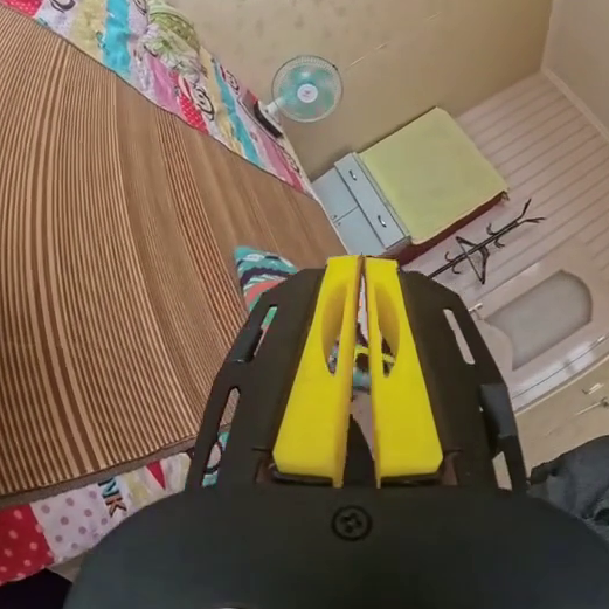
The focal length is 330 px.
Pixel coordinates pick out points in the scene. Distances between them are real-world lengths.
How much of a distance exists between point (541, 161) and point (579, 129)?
2.158ft

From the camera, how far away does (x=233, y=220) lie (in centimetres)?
93.6

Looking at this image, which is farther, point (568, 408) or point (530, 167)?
point (530, 167)

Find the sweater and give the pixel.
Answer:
(260, 276)

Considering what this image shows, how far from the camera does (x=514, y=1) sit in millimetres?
1525

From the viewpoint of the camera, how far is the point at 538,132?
253.3 centimetres

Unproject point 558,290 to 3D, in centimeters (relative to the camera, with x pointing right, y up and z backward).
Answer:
(237.9, 7.5, -250.5)

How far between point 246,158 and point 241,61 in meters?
0.946

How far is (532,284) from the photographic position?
8.555ft

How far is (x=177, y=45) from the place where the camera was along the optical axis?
1081mm

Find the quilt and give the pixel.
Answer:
(82,499)

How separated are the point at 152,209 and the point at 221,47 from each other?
152.1 centimetres

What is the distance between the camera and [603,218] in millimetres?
2227

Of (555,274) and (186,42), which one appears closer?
(186,42)

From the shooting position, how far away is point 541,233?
99.90 inches

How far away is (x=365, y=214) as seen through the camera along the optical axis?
110.81 inches

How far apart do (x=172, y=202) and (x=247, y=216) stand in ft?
1.052

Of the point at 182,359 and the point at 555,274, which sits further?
the point at 555,274

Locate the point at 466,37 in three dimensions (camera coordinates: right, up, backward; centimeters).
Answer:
(125.1, 217.6, -188.8)
